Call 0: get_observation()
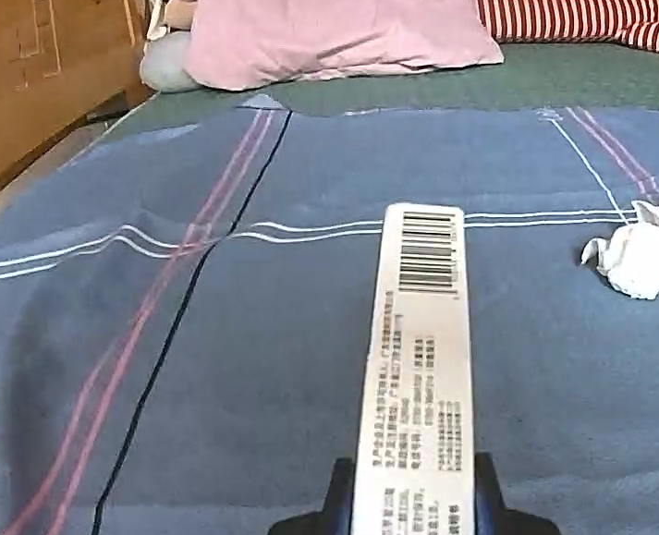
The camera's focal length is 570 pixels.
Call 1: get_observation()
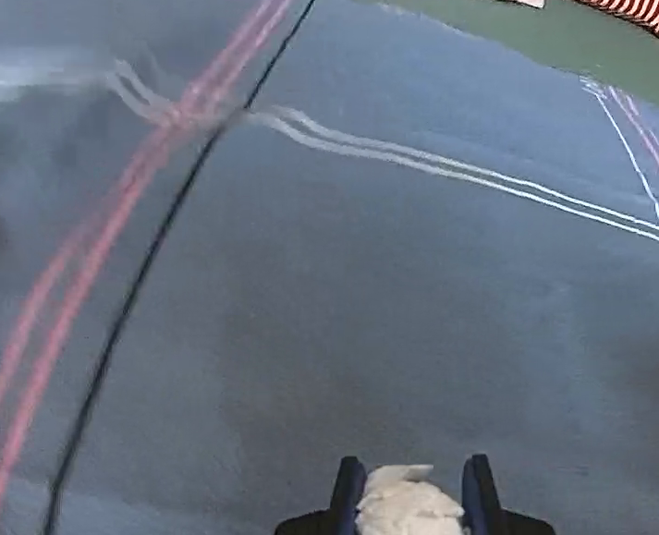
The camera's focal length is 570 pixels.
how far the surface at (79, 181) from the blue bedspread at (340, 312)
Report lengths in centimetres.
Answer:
13.9
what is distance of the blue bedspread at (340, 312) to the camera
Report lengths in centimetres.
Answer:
22.4
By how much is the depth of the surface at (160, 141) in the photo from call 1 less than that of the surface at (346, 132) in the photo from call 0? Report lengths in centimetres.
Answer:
29.2
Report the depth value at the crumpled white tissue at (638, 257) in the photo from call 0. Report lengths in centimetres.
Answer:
27.3
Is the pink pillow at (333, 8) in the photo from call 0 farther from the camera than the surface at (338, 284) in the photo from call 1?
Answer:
yes
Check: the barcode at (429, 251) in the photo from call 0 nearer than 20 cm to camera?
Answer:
yes
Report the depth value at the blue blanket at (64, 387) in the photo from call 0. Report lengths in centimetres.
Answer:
28.3
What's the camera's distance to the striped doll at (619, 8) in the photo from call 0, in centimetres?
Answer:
91.2
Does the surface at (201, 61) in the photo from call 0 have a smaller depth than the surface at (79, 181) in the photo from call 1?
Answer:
no
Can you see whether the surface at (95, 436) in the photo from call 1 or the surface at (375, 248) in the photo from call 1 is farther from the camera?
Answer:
surface at (375, 248) in the photo from call 1
